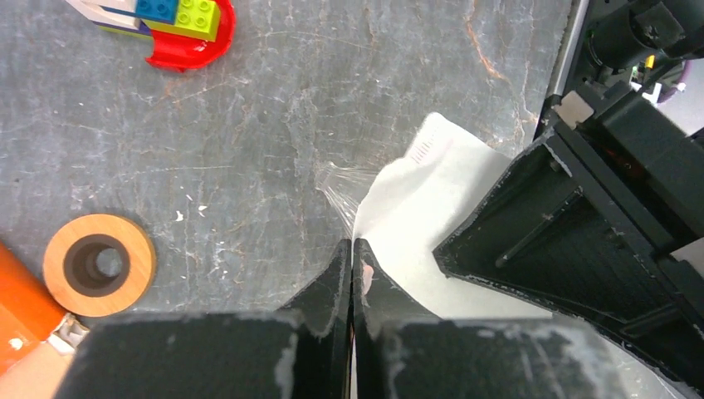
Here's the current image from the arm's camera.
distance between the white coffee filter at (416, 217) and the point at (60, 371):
0.37 m
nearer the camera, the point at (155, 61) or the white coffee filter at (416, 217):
the white coffee filter at (416, 217)
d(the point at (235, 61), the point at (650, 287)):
0.40 m
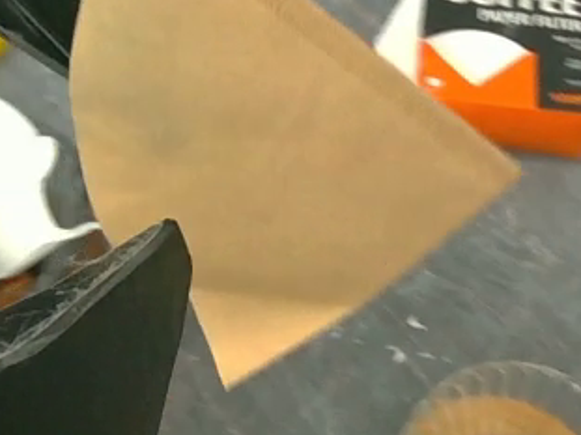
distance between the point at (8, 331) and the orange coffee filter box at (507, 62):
0.52 m
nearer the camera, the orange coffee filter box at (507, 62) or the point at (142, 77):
the point at (142, 77)
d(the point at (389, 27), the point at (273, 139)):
0.42 m
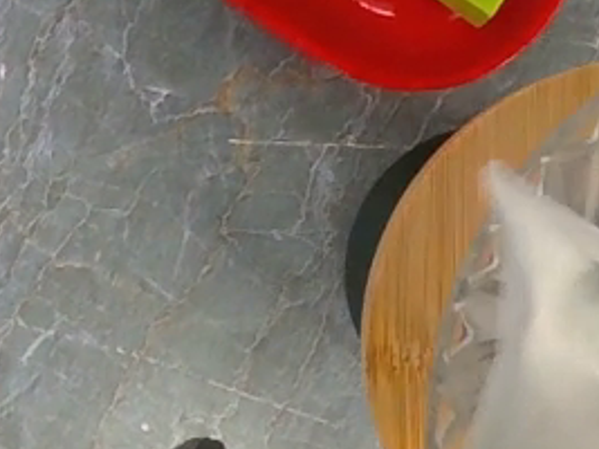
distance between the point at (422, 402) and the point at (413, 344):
0.01 m
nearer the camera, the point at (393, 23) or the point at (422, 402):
the point at (422, 402)
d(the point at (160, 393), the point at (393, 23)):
0.13 m
